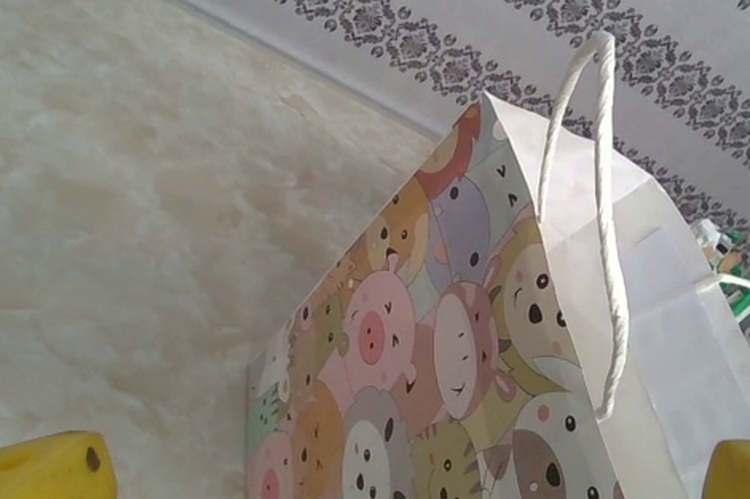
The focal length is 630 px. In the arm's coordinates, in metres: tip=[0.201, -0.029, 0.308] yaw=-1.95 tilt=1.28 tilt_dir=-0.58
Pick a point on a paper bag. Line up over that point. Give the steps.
Paper bag: pixel (543, 377)
Going straight down, the gripper lands: below the image
Error right in the image ≈ 0.084 m
Error up in the image ≈ 0.068 m
Image right, in the arm's axes = (cos(yaw), sin(yaw)) = (cos(-1.95), sin(-1.95)) = (-0.370, -0.929)
Image up, in the arm's axes = (-sin(yaw), cos(yaw)) = (0.929, -0.370)
Move = error right × image right + error up × image up = 0.084 × (-0.370, -0.929) + 0.068 × (0.929, -0.370) = (0.032, -0.103) m
Goal = tip + move = (0.201, -0.029) + (0.032, -0.103) = (0.233, -0.132) m
Length of the move = √(0.032² + (-0.103)²) = 0.108 m
Lined up to begin with (within 0.02 m)? 0.108 ≥ 0.02, so no
